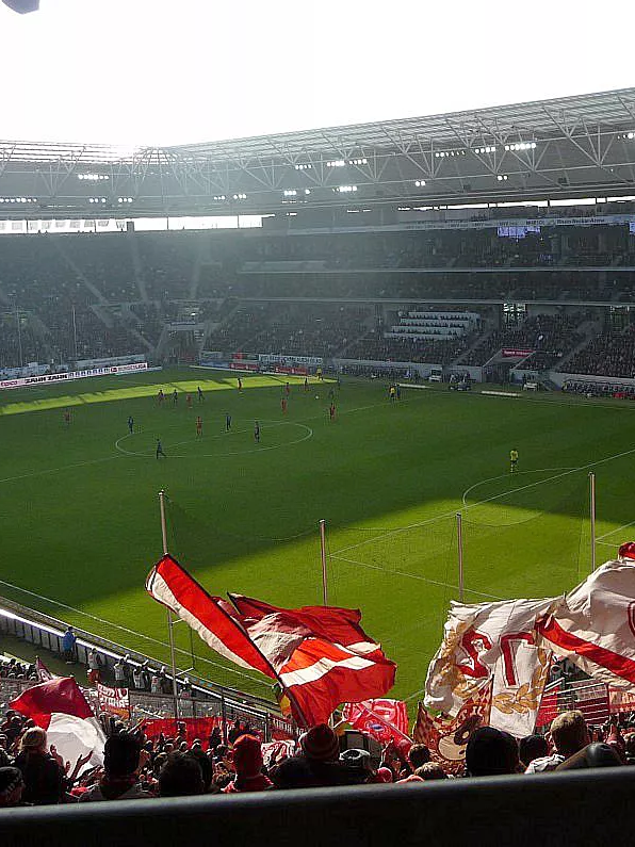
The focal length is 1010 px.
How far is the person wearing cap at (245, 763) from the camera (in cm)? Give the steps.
Edge pixels: (248, 734), (248, 792)
True size ≈ 29.0 cm
Apparent size = 792 − 734 = 58 px
Distance from the camera = focal length × true size / apparent size = 1010 × 29.0 / 58 = 505.0 cm
